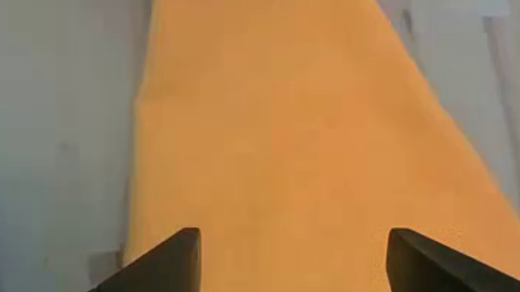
> distance left right from fingers to the orange cloth located at [304, 151] in m?
0.018 meters right
> Along the tool's pointing axis, how far past the tip is the orange cloth located at [304, 151] in m?
0.145 meters
